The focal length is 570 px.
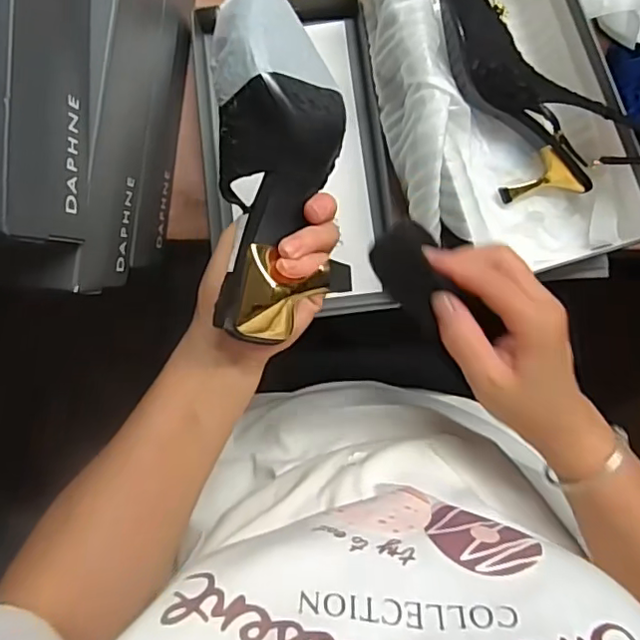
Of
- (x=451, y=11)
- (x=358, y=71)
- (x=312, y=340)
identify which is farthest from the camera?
(x=312, y=340)

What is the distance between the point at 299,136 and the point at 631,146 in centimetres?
28.9

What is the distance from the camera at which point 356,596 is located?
0.28 metres

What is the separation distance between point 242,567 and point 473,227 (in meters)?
0.29

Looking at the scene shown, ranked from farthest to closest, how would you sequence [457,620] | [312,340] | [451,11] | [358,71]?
1. [312,340]
2. [358,71]
3. [451,11]
4. [457,620]

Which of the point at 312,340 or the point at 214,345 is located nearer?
the point at 214,345

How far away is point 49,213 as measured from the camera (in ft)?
1.02

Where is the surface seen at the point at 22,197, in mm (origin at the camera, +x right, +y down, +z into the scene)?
(-151, -65, 280)

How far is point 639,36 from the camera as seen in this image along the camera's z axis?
1.480ft

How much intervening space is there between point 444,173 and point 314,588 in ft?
0.99

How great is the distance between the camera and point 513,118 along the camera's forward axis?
47.9 cm

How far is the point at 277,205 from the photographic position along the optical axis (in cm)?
34.0

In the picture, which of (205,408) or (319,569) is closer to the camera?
(319,569)

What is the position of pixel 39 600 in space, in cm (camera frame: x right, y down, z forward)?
(-15.1, 14.3, 34.7)

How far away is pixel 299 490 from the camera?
1.278 ft

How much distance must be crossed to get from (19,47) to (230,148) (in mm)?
124

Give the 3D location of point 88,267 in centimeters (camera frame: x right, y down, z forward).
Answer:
(-15.3, -3.9, 37.6)

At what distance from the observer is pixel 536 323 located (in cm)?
32.5

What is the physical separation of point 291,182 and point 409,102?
0.17 meters

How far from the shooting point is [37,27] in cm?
27.7

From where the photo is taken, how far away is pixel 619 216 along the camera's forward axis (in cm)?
48.8

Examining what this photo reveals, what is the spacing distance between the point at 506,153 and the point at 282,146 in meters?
0.28
